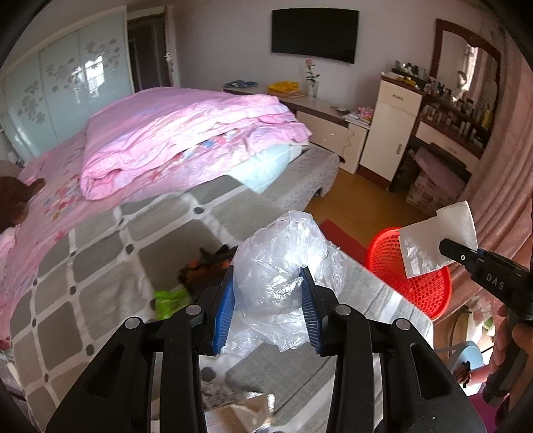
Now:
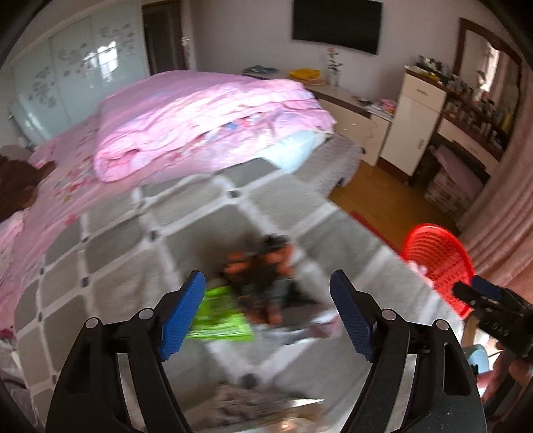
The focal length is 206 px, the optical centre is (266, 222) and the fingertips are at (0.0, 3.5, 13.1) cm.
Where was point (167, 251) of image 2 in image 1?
[140, 262]
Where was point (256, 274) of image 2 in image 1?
[212, 280]
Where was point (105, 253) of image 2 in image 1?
[90, 265]
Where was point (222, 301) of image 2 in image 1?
[181, 303]
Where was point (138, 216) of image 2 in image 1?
[118, 232]
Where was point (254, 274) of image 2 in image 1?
[210, 280]
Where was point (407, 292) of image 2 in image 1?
[365, 293]
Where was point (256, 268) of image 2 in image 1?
[212, 275]
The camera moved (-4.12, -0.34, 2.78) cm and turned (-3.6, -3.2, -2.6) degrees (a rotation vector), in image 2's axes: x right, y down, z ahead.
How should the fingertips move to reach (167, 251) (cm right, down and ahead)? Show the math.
Match in image 1: (140, 262)
Lens distortion: too large to triangulate
Estimated depth ~ 22.6 cm
Right of the camera ~ -11.9 cm
Down from the camera ~ 3.5 cm
Offset = (right, down, depth) - fingertips = (-11.9, 3.5, 22.6) - (0.0, 3.5, 13.1) = (-11.9, 0.0, 9.5) cm
Is that point where the fingertips would close? no
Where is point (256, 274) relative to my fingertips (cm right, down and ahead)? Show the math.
Match in image 1: (212, 280)
Lens distortion: too large to triangulate
Estimated depth ~ 17.4 cm
Right of the camera = (x - centre x) * depth / focal length = (256 - 266) * 17.4 / 206 = -0.8 cm
Down from the camera = (y - centre y) * depth / focal length = (274 - 222) * 17.4 / 206 = 4.4 cm
Offset = (right, down, depth) - fingertips = (-0.8, 4.4, 17.4) - (0.0, 3.5, 13.1) = (-0.8, 0.9, 4.3) cm
Is that point where the fingertips would close? no
